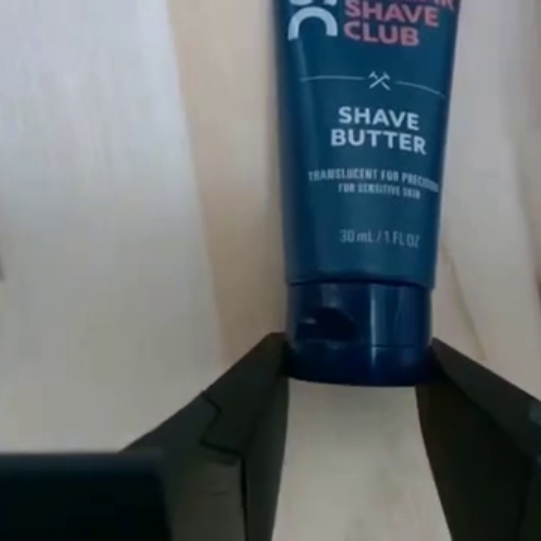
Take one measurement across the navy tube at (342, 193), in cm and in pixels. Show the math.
Actual span ≈ 3.2 cm
Opposite edges: (283, 193), (439, 193)
Apparent span = 439 − 283 = 156 px
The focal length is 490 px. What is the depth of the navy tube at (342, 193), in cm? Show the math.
Depth = focal length × actual span ÷ apparent span = 490 × 3.2 ÷ 156 = 10.1 cm
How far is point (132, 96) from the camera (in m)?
0.106
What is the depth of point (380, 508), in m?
0.116
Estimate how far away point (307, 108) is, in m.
0.096
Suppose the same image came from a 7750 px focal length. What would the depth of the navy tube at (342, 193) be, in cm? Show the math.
Depth = focal length × actual span ÷ apparent span = 7750 × 3.2 ÷ 156 = 159.0 cm
